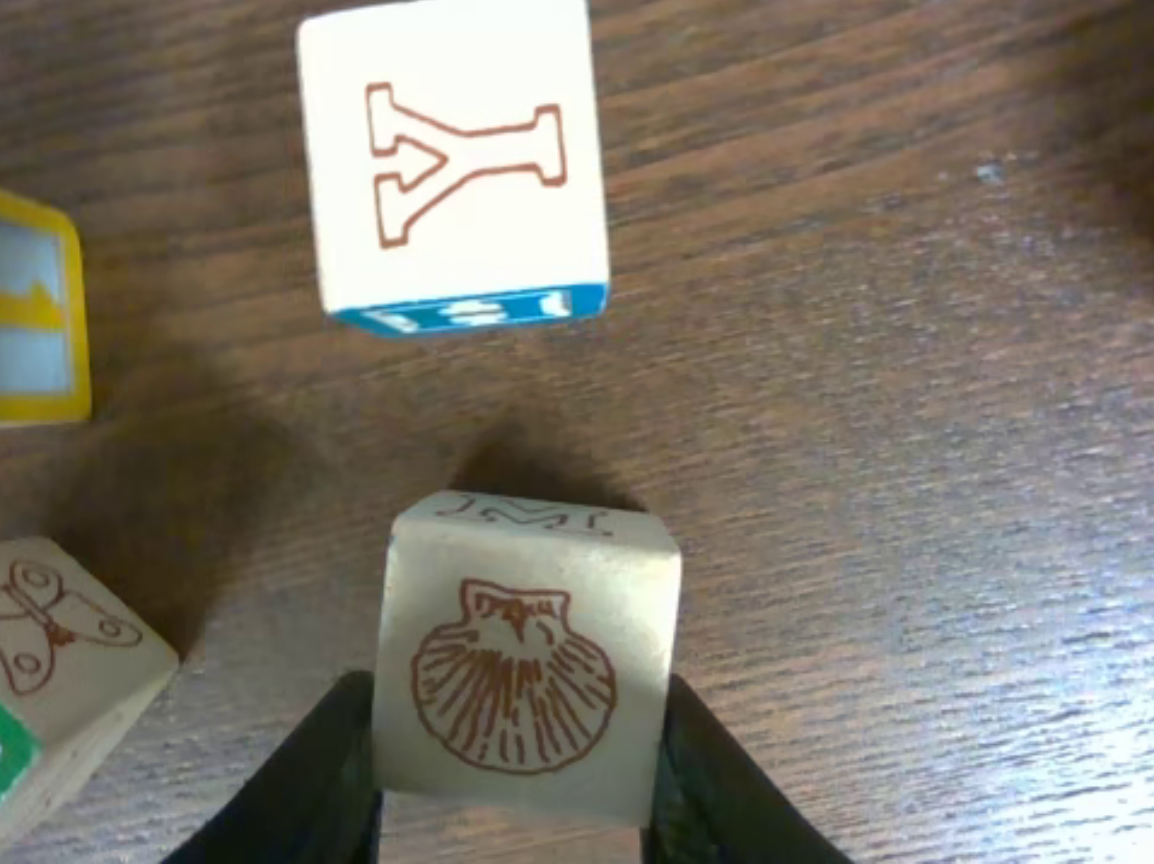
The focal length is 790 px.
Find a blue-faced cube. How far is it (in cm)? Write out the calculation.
Location: (447, 80)
Opposite edges: (312, 176), (600, 151)
Apparent size = sqrt((600 - 312)^2 + (176 - 151)^2) = 289 px
Real size: about 3.1 cm
Depth = focal length * real size / apparent size = 790 * 3.1 / 289 = 8.5 cm
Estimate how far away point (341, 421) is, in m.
0.116
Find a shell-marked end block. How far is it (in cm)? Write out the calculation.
Location: (532, 585)
Opposite edges: (380, 638), (668, 672)
Apparent size = sqrt((668 - 380)^2 + (672 - 638)^2) = 290 px
Real size: about 3.0 cm
Depth = focal length * real size / apparent size = 790 * 3.0 / 290 = 8.2 cm
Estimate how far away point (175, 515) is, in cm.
11.8
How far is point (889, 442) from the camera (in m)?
0.108
